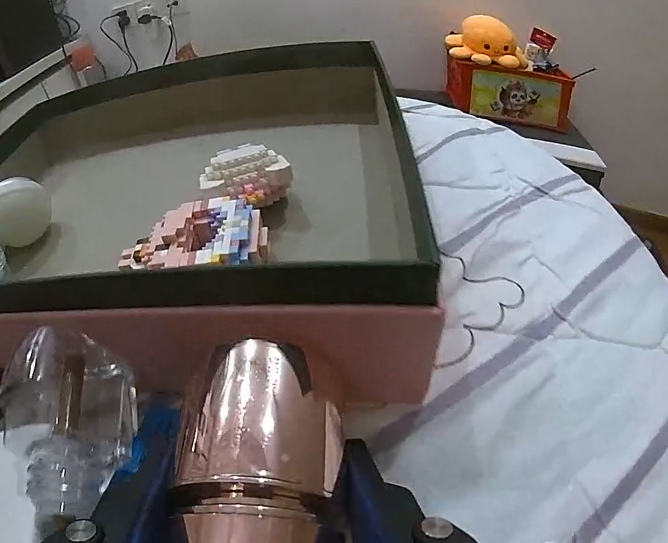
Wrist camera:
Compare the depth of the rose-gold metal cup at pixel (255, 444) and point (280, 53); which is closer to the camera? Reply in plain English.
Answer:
the rose-gold metal cup at pixel (255, 444)
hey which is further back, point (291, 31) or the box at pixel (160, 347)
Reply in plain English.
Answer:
Point (291, 31).
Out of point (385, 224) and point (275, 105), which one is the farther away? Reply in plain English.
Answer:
Point (275, 105), by depth.
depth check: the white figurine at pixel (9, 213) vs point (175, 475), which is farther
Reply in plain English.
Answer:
It's the white figurine at pixel (9, 213).
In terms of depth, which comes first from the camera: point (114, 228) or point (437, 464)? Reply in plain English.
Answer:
Point (437, 464) is closer to the camera.
